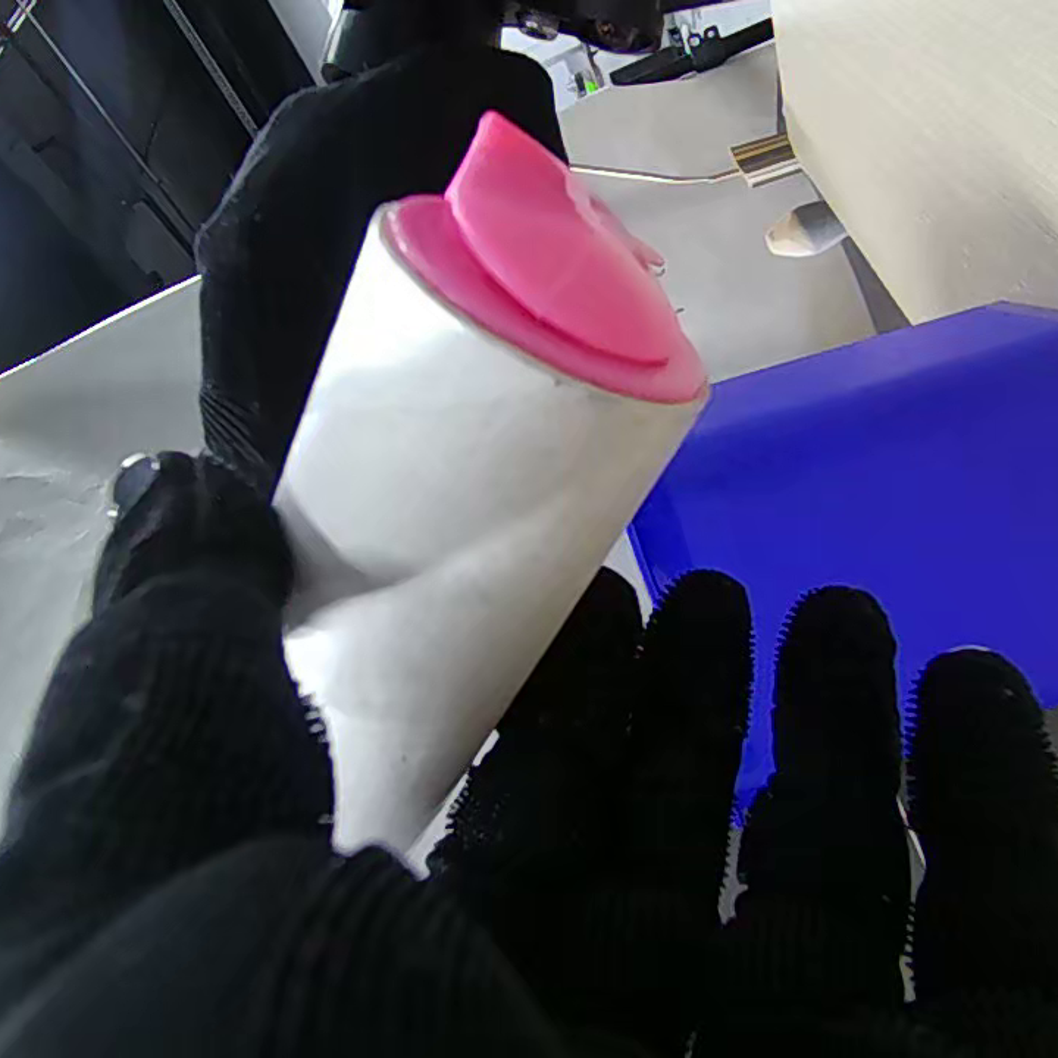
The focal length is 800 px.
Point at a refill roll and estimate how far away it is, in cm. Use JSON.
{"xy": [510, 387], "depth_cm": 8.1}
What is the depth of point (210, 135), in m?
5.035
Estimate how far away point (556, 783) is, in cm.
11.4
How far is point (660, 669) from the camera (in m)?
0.127
